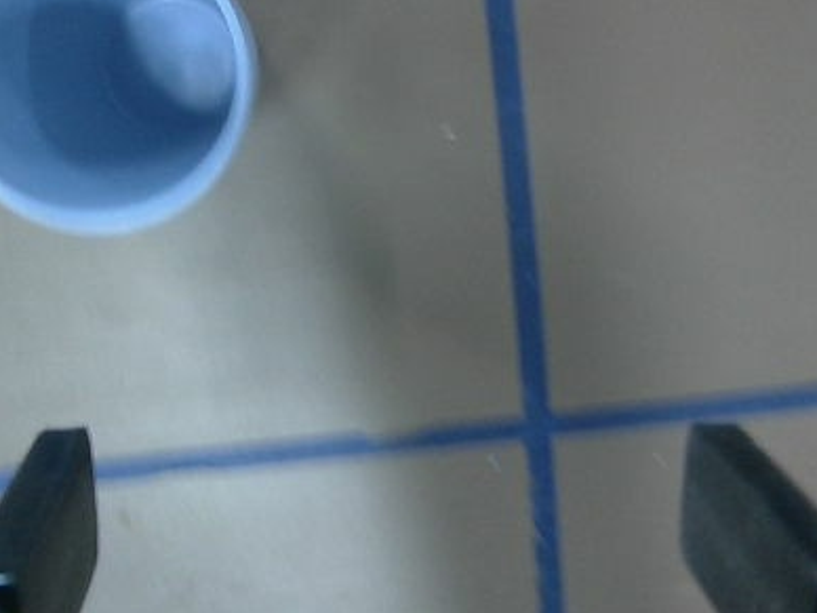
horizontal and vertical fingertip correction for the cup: left by 9.4 centimeters, then up by 5.5 centimeters
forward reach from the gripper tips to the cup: 19.6 centimeters
